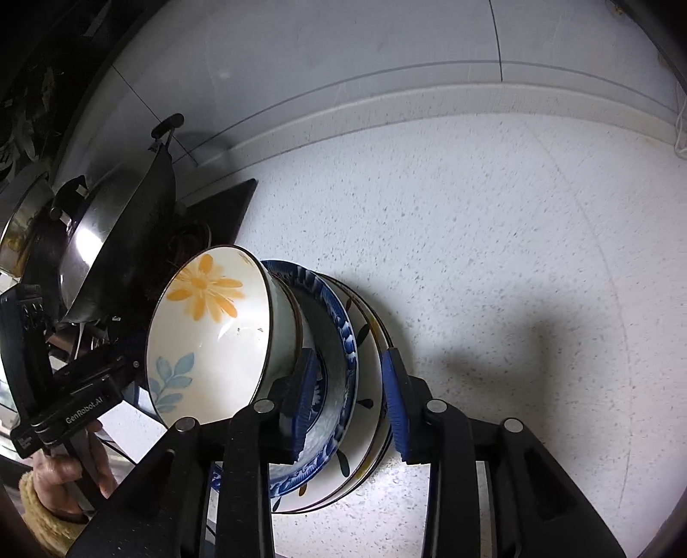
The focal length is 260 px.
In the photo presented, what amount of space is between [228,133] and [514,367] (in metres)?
0.560

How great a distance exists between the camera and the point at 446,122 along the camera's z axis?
0.320 m

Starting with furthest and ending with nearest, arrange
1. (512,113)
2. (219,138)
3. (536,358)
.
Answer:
(219,138), (512,113), (536,358)

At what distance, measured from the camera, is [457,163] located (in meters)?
0.275

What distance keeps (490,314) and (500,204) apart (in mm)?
120

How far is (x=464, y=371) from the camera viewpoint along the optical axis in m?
0.181

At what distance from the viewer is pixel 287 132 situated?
398 mm

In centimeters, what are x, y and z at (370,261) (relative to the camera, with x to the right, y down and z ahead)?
(2.1, -2.4, 25.4)

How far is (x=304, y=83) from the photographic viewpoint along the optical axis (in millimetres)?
323

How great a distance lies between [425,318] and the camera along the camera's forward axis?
0.212m

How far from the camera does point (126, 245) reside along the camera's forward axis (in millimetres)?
252

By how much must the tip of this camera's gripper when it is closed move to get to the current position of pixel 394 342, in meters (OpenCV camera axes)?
(0.036, 0.009, 0.082)

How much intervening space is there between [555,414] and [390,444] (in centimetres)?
13.2

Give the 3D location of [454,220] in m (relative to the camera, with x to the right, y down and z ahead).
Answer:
(0.104, -0.065, 0.242)

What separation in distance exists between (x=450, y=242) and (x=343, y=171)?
0.598 feet

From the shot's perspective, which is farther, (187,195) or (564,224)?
(187,195)

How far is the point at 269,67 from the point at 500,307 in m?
0.446

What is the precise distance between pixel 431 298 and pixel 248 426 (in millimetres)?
183

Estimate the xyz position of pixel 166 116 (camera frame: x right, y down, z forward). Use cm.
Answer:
(-36.6, -34.0, 35.6)

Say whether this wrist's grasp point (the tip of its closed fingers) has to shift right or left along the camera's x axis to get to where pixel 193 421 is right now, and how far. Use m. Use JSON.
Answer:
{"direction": "left", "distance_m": 0.053}

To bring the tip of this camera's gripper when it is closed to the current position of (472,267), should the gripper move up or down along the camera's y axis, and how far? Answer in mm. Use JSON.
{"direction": "up", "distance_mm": 53}

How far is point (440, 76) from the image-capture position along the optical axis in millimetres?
282

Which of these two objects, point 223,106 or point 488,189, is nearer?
point 488,189

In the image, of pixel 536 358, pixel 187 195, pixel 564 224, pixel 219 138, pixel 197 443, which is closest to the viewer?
pixel 197 443

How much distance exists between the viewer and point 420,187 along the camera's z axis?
277mm

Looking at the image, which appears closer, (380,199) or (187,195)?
(380,199)

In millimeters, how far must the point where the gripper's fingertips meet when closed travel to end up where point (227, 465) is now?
84
